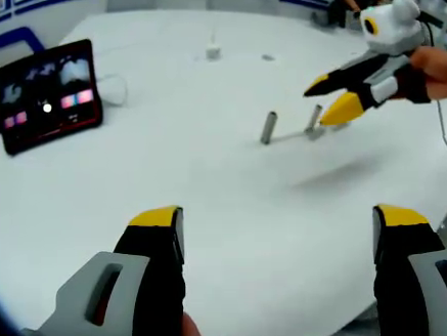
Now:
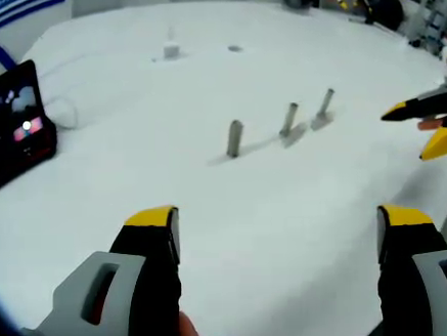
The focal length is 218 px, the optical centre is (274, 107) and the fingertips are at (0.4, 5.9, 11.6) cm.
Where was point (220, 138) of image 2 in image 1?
[255, 128]
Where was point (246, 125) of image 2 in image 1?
[278, 118]
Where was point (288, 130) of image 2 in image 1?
[312, 128]
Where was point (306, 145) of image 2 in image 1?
[330, 141]
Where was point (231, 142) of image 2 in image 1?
[265, 132]
